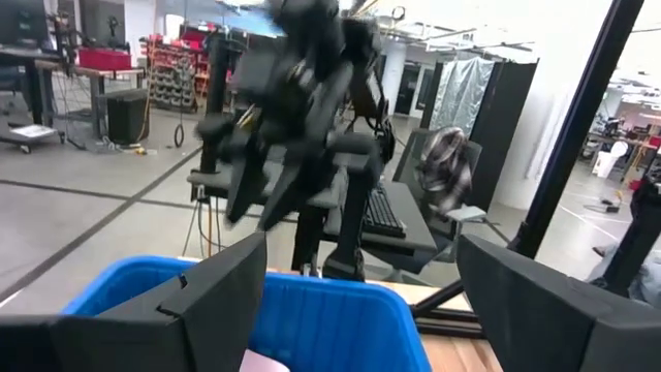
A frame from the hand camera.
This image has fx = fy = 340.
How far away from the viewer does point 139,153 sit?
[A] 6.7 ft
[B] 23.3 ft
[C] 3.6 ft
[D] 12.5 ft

[D] 12.5 ft

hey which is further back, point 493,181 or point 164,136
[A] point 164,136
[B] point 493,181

[A] point 164,136

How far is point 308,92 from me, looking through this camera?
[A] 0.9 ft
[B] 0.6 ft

[A] 0.9 ft

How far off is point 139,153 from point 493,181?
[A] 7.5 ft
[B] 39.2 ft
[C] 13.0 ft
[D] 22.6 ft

[C] 13.0 ft

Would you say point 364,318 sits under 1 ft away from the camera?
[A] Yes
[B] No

[B] No

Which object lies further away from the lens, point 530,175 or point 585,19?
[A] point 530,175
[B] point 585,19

[A] point 530,175

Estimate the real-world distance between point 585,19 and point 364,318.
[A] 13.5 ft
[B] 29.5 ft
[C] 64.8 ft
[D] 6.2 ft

[A] 13.5 ft

